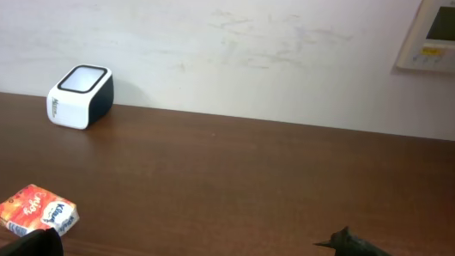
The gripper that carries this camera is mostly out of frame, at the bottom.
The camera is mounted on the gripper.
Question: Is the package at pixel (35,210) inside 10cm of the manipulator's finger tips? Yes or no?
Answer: no

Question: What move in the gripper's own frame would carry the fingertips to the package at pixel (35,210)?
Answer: left by 16.8cm / down by 11.6cm / forward by 16.9cm

